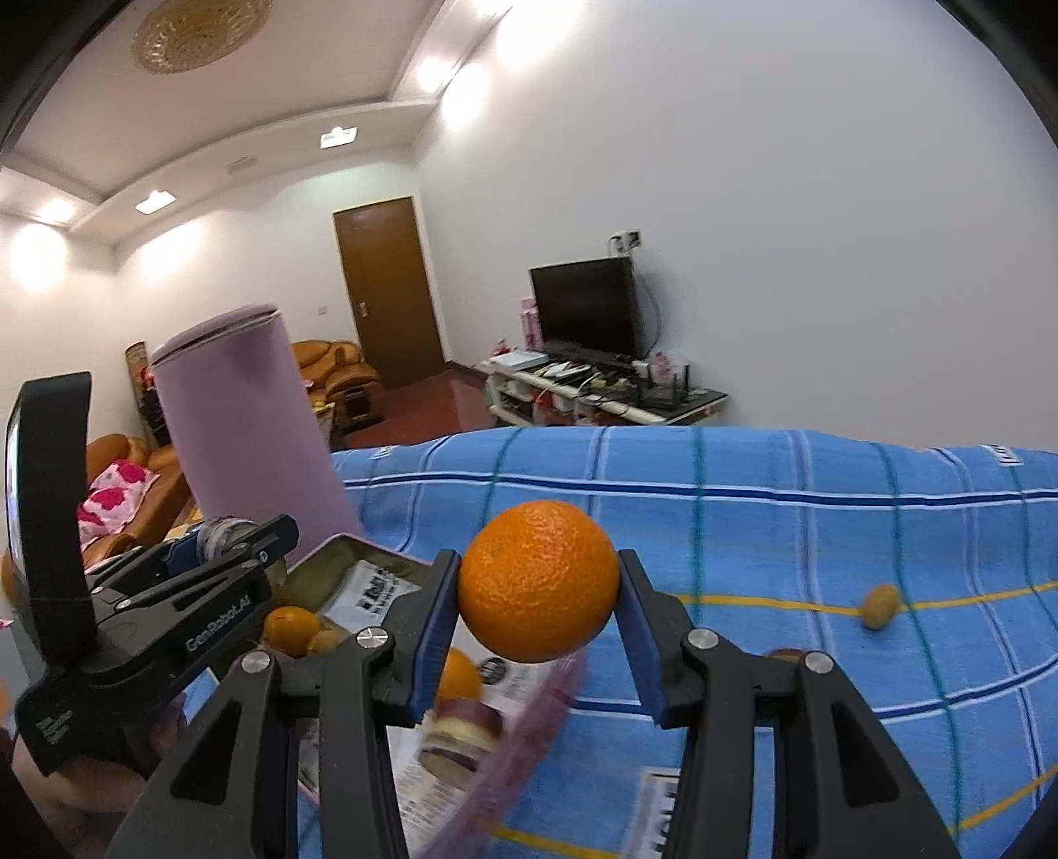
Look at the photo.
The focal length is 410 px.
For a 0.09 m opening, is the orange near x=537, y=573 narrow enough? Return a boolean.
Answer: true
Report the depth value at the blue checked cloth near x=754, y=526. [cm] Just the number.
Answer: 24.3
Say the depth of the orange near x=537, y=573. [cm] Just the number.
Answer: 9.2
